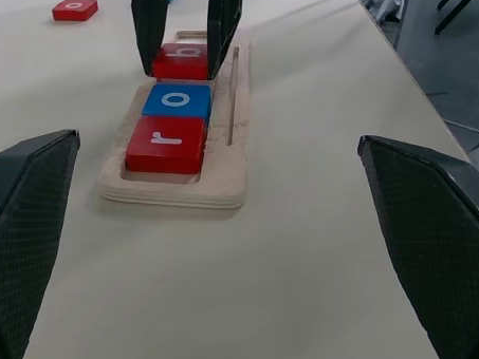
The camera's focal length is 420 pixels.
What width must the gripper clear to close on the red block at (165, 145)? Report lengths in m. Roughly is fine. 0.03 m.
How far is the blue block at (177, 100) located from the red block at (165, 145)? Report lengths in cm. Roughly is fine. 3 cm.
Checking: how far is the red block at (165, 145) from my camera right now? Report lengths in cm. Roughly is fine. 17 cm.
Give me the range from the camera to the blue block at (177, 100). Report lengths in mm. 196 mm.
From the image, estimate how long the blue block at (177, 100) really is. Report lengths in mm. 29 mm.
